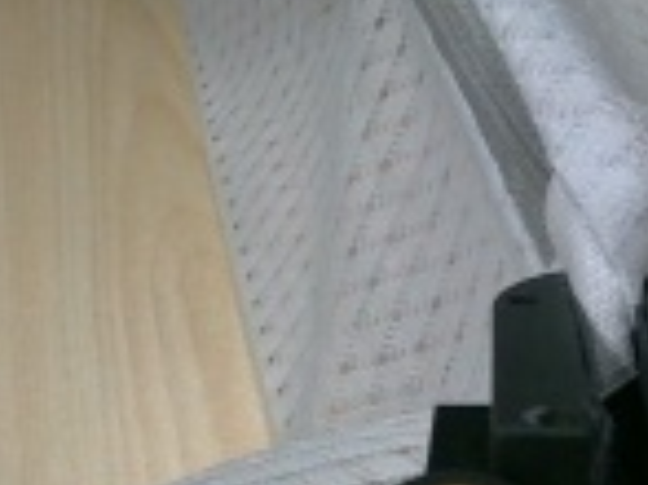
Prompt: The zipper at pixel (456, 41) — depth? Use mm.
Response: That's 135 millimeters.

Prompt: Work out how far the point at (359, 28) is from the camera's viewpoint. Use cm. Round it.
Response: 17 centimeters or so.

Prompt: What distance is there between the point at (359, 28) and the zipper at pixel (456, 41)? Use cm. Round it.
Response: Roughly 4 centimeters.

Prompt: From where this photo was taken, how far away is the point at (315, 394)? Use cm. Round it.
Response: Roughly 17 centimeters.

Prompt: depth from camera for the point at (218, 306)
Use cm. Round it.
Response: Depth: 20 centimeters.

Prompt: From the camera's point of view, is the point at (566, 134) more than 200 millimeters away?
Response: No.

